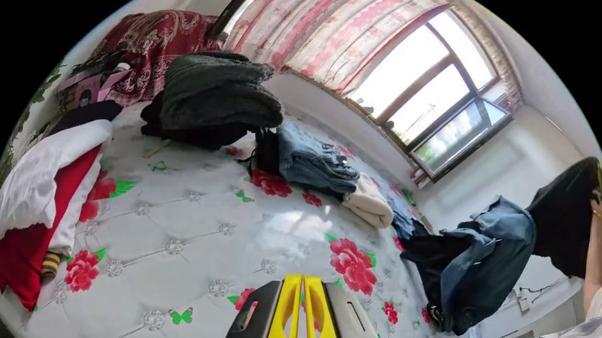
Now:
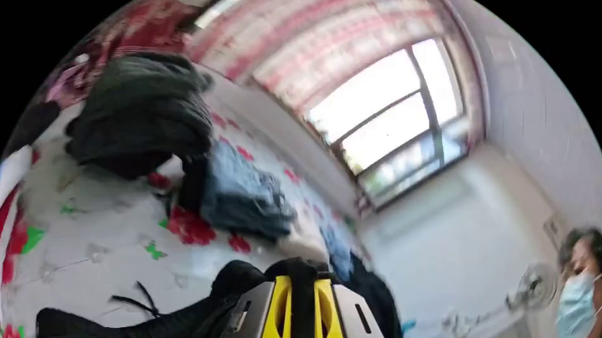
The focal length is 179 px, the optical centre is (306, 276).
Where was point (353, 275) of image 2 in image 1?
[417, 238]
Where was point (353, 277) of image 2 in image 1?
[417, 240]
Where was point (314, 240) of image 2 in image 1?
[378, 198]
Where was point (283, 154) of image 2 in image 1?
[334, 133]
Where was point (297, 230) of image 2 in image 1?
[361, 189]
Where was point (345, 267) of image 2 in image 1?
[409, 229]
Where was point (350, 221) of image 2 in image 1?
[408, 193]
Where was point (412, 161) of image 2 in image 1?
[462, 129]
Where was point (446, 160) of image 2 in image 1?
[492, 125]
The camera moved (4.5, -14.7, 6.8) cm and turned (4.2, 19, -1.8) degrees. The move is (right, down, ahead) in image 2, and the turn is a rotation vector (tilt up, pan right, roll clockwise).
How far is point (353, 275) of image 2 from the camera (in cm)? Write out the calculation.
Same point in image 1: (417, 238)
Lens distortion: too large to triangulate
Depth by eye ≈ 120.0 cm
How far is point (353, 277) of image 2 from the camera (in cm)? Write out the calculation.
Same point in image 1: (417, 240)
Lens distortion: too large to triangulate
Depth by eye ≈ 119.1 cm
